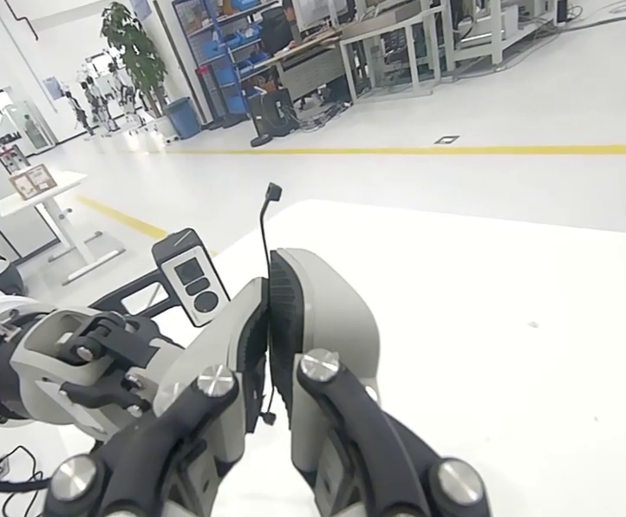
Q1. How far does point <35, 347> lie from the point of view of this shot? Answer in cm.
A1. 17.3 cm

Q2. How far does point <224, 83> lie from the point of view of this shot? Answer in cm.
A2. 454.5 cm

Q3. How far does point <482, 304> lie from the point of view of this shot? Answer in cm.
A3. 44.5 cm

